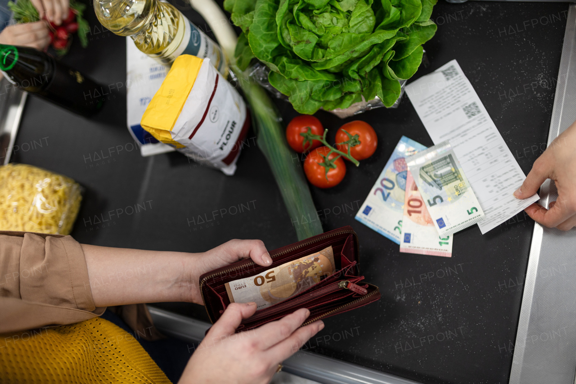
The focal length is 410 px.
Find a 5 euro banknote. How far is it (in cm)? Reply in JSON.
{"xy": [445, 189], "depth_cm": 57.9}
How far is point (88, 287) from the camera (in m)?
0.484
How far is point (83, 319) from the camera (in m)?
0.488
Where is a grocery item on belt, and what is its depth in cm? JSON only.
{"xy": [198, 113], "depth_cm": 50.5}
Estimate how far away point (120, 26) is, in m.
0.519
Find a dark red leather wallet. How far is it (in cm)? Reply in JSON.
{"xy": [313, 297], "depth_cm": 45.3}
